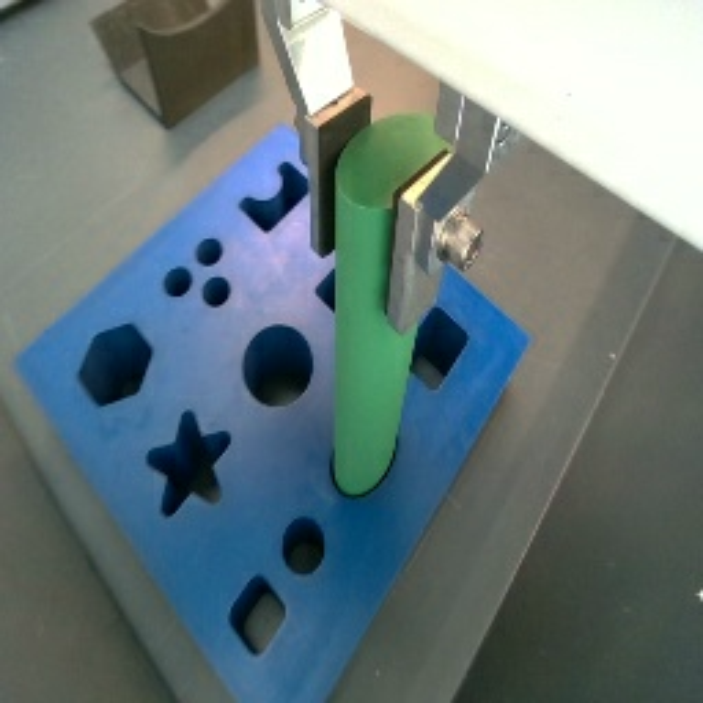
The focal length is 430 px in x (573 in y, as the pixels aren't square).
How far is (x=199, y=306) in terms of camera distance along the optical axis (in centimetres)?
27.7

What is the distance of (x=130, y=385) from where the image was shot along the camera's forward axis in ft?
0.980

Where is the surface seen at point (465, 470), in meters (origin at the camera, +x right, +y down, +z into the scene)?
(0.084, 0.060, 0.296)

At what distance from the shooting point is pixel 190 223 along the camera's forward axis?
0.991 feet

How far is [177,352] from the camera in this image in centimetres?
26.3

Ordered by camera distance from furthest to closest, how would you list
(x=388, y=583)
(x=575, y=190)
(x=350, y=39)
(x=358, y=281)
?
(x=350, y=39) > (x=575, y=190) > (x=388, y=583) > (x=358, y=281)

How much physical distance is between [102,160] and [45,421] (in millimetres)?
194

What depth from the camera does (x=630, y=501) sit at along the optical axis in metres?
0.231

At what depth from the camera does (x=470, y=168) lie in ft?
0.351

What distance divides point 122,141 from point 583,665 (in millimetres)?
457

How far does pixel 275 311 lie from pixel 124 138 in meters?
0.244

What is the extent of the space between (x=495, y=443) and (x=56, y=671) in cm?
27.6

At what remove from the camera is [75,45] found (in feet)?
1.481

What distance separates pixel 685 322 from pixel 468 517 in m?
0.179

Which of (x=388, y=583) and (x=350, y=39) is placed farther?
(x=350, y=39)

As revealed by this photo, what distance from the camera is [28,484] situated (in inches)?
10.38

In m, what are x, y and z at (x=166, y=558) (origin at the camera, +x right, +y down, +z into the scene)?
(-0.090, 0.078, 0.218)

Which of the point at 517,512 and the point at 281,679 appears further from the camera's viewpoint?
the point at 517,512

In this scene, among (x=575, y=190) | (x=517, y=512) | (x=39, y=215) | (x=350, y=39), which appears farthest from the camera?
(x=350, y=39)

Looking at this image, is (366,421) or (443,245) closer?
(443,245)

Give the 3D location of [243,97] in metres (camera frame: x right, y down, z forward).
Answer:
(-0.102, -0.196, 0.434)

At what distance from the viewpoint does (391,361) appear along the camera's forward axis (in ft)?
0.554

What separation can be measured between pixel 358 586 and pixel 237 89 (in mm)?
385
